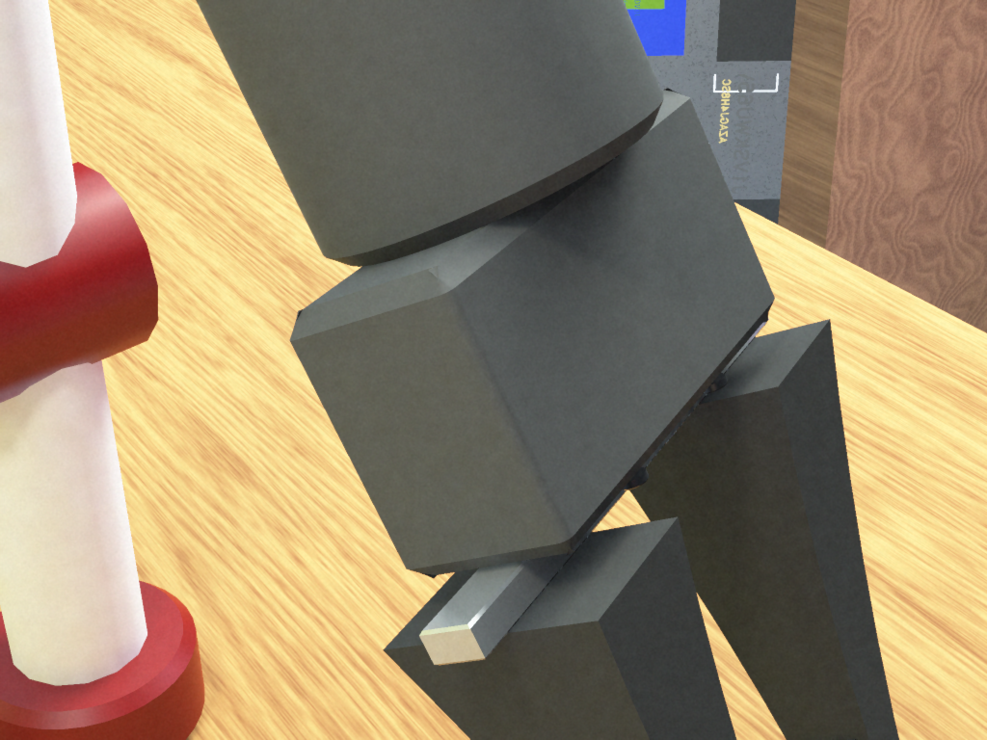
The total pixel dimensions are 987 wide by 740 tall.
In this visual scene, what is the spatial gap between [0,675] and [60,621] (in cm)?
3.7

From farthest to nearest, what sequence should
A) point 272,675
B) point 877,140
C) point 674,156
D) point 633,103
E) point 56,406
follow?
1. point 877,140
2. point 272,675
3. point 56,406
4. point 674,156
5. point 633,103

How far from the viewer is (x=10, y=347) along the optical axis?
1.483 feet

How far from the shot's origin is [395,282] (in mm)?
229

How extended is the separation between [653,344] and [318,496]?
43.4 centimetres

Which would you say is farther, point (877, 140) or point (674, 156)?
point (877, 140)

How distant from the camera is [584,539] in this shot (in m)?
0.254

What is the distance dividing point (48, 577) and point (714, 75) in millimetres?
2081

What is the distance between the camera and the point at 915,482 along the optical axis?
2.233 ft

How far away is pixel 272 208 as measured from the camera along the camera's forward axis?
921mm

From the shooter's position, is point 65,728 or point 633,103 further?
point 65,728

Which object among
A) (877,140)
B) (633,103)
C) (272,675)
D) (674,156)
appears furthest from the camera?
(877,140)

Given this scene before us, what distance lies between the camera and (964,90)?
1745mm

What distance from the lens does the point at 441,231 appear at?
23.7 centimetres

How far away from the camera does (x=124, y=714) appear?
1.720ft

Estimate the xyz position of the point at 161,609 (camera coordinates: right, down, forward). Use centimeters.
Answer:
(-11.6, 8.4, 56.3)

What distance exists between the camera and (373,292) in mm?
231

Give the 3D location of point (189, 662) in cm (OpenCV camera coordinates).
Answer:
(-10.3, 9.9, 54.6)

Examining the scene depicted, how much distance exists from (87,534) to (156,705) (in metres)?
0.067

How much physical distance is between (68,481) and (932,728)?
0.988ft

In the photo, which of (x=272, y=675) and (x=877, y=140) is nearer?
(x=272, y=675)

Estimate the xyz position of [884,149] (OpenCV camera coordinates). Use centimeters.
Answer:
(41.4, -23.3, 171.2)

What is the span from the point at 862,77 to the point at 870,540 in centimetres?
108.4
